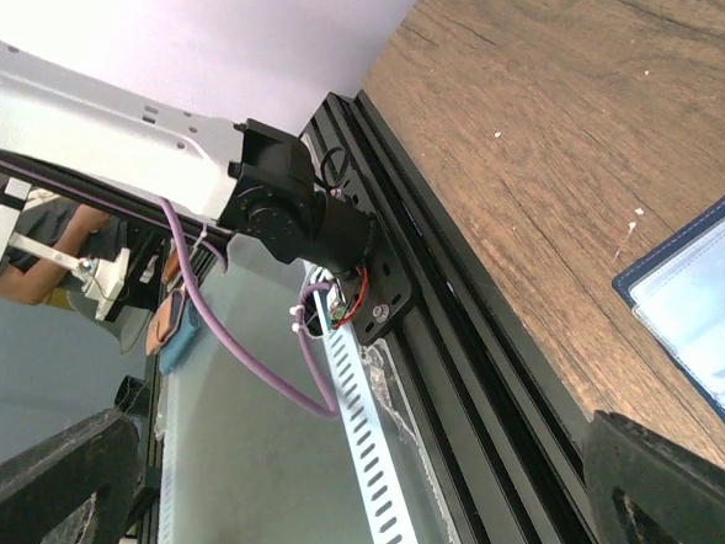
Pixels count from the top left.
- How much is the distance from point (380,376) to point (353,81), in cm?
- 45.8 cm.
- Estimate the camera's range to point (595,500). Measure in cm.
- 9.1 cm.
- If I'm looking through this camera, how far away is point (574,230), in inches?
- 11.5 in.
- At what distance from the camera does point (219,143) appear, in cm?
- 34.4 cm.
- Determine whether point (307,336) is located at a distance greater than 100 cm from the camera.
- No.
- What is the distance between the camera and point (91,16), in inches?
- 21.2 in.
